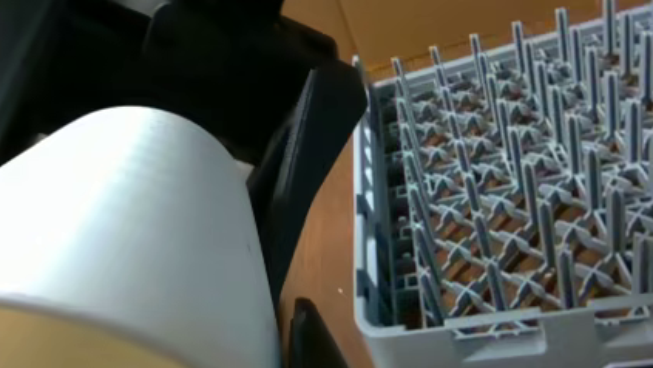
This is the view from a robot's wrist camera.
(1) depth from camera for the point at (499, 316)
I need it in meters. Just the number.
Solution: 0.378
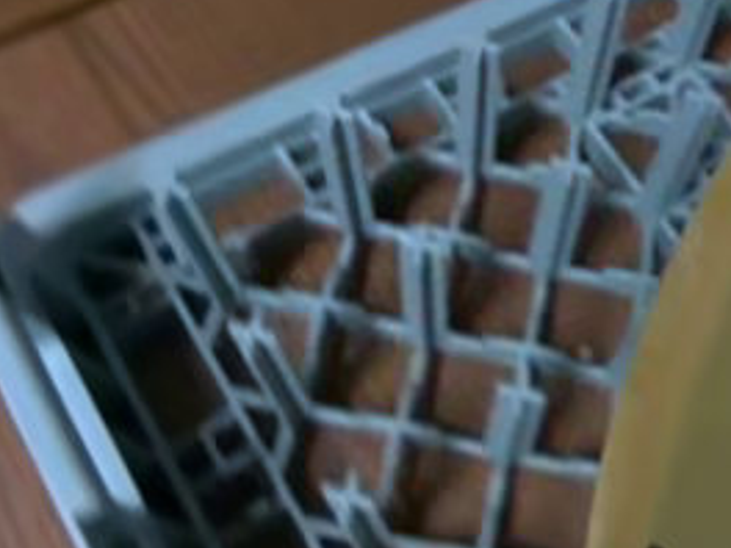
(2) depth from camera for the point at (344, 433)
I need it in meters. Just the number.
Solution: 0.334
